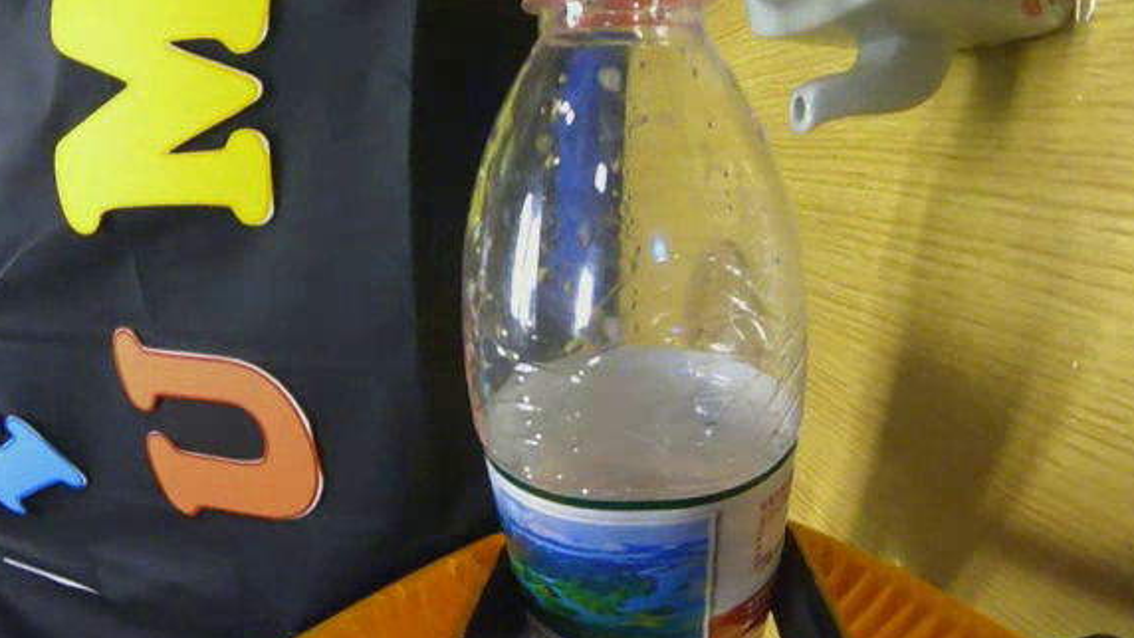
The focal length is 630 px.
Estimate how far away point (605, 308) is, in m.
0.09
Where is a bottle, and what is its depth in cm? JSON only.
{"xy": [633, 308], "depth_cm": 9.1}
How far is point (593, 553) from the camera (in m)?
0.10
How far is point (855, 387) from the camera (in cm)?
21.0
